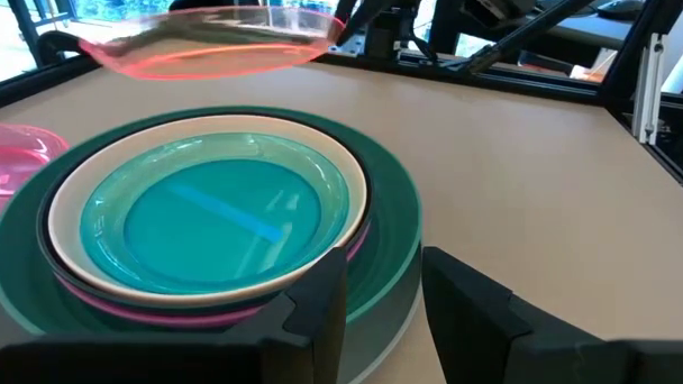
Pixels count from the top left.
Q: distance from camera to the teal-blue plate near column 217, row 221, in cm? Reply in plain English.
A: The teal-blue plate near column 217, row 221 is at a depth of 23.7 centimetres.
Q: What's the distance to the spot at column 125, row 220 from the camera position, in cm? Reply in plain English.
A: The spot at column 125, row 220 has a depth from the camera of 22.6 centimetres.
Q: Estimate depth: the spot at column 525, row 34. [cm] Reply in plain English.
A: Seen from the camera, the spot at column 525, row 34 lies at a depth of 52.4 centimetres.
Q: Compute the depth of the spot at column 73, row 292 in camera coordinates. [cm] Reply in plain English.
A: The camera's distance to the spot at column 73, row 292 comes out to 17.3 centimetres.
